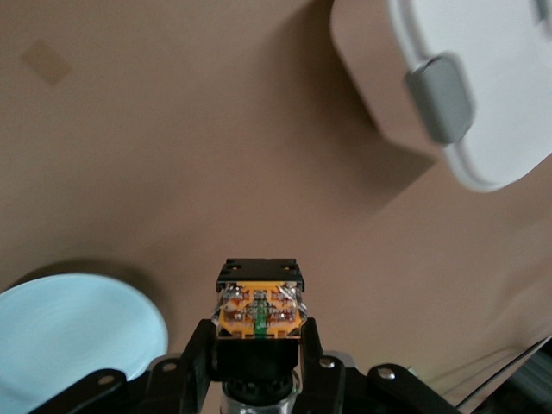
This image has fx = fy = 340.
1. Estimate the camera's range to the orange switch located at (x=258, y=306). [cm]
13.9 cm.
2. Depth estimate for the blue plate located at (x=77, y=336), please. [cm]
35.8 cm.
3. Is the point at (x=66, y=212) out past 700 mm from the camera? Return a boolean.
False
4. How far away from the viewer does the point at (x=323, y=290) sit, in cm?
45.5 cm.
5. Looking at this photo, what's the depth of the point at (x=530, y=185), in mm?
530 mm.
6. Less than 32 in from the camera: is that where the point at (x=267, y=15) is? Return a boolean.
True
